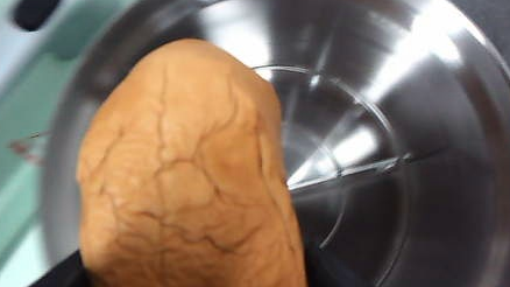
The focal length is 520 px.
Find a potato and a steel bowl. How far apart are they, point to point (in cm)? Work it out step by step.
Potato: pixel (191, 240), depth ≈ 10.5 cm
Steel bowl: pixel (413, 165), depth ≈ 20.7 cm
Gap across the image ≈ 8.7 cm
Depth gap = 20.7 - 10.5 = 10.2 cm
Distance = sqrt(gap across the image^2 + depth gap^2) = sqrt(8.7^2 + 10.2^2) = 13.4 cm
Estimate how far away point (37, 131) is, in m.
0.23
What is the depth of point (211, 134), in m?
0.11
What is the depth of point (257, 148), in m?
0.11
